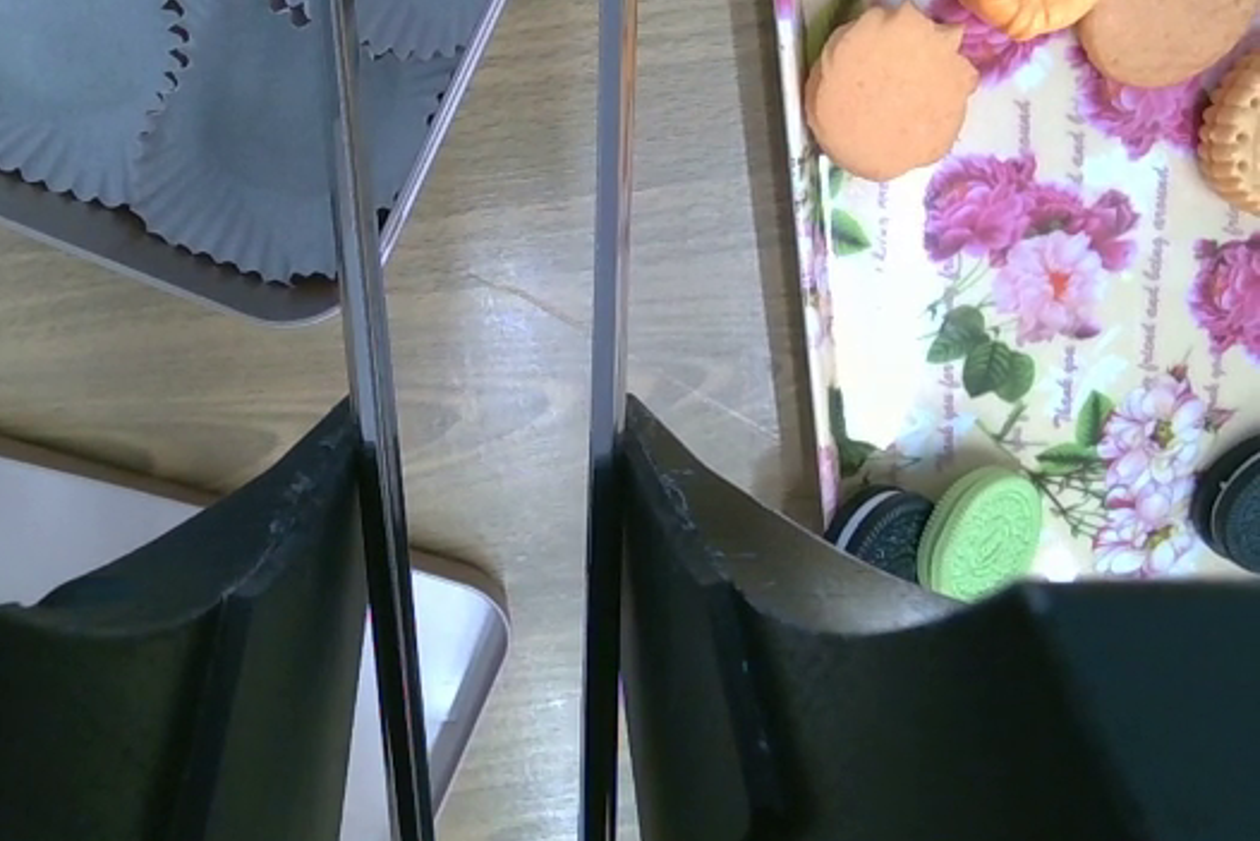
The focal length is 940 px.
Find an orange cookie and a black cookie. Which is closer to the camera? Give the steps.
Orange cookie: pixel (889, 87), depth ≈ 22.1 cm
Black cookie: pixel (880, 525), depth ≈ 25.6 cm
Compare the depths: 22.1 < 25.6
Closer to the camera: orange cookie
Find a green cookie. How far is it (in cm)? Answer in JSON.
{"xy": [980, 537], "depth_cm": 26.5}
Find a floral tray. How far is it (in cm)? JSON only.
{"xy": [1033, 303], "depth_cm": 25.9}
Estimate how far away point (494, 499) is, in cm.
27.5
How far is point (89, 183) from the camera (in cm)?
20.7
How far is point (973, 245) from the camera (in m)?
0.25
